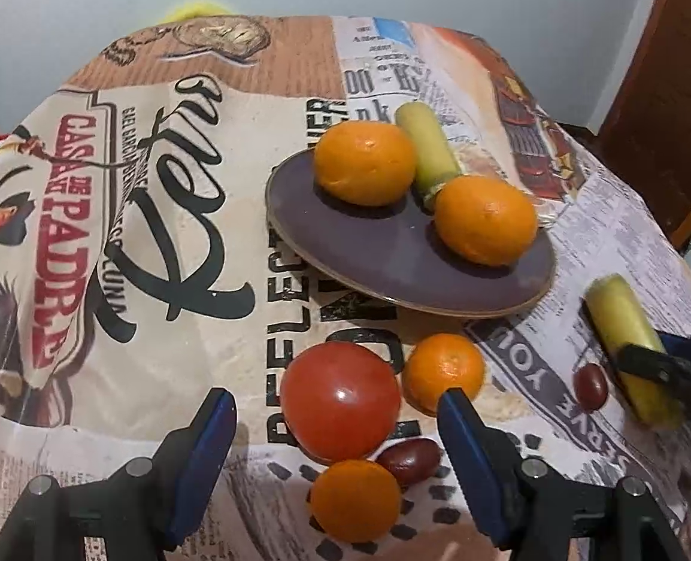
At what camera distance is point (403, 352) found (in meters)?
0.184

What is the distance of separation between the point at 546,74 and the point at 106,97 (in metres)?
1.882

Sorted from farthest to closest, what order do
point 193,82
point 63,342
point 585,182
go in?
point 585,182, point 193,82, point 63,342

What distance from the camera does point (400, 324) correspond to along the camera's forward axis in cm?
19.5

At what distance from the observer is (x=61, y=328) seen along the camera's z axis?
16.3cm

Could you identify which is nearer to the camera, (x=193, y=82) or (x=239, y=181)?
(x=239, y=181)

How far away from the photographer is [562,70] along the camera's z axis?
141.3 cm

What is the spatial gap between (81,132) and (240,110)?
6.08 inches

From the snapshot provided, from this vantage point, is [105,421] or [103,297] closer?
[105,421]

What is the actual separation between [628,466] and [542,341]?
99mm

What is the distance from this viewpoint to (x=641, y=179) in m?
1.511

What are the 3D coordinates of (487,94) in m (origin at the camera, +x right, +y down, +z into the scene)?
(0.171, -0.227, 0.382)

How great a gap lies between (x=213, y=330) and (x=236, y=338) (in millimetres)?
13

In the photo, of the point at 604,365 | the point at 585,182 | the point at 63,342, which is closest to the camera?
the point at 63,342

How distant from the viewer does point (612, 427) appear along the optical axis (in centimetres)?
16.5

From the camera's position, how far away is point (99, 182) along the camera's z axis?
23.0 cm

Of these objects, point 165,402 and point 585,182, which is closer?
point 165,402

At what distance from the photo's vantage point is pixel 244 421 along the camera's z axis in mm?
150

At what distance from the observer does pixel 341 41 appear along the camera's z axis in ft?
1.424

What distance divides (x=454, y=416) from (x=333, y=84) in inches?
15.01

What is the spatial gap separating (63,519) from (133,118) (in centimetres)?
33.5

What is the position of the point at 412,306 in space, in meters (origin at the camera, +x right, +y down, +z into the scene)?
(0.030, 0.011, 0.164)

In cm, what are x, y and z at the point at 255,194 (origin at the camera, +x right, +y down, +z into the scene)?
(-6.2, -6.0, 24.5)
